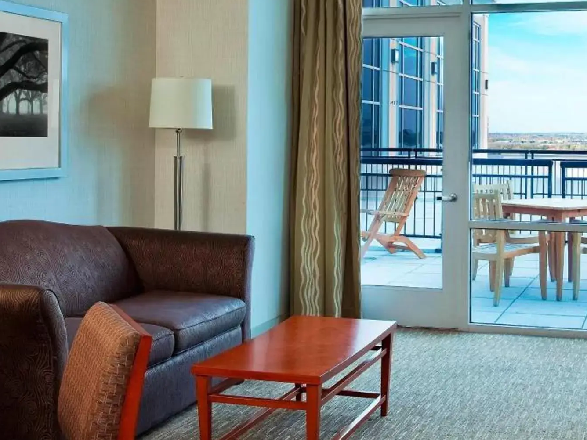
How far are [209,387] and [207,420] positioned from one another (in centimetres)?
22

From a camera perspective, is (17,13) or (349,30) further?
(349,30)

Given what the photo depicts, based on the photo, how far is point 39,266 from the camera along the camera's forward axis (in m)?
4.21

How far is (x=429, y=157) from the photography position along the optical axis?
6.03 m

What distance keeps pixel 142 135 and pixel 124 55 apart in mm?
501

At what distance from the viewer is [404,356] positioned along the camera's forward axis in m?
5.30

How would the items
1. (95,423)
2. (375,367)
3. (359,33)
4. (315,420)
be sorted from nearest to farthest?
(95,423), (315,420), (375,367), (359,33)

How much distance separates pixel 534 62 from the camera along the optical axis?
5749mm

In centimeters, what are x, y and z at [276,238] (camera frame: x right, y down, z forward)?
(-10, 12, 599)

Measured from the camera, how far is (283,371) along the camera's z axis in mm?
3371

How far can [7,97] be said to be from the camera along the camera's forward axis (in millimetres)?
4383

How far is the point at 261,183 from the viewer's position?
5.71m

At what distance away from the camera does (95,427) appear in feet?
6.93

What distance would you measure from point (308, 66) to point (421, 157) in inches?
38.0

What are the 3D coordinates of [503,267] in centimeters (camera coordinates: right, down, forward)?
(137, 31, 595)

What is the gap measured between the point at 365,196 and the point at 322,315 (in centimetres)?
84

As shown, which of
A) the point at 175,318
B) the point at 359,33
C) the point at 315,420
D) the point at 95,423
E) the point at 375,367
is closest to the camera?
the point at 95,423

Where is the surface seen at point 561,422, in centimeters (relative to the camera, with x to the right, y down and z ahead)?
(119, 89, 408)

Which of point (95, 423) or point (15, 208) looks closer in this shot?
point (95, 423)

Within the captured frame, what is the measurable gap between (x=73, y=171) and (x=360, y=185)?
1965 millimetres

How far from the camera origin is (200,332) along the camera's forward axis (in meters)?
4.21

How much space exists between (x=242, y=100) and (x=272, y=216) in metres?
0.84

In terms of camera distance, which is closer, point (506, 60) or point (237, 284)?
point (237, 284)
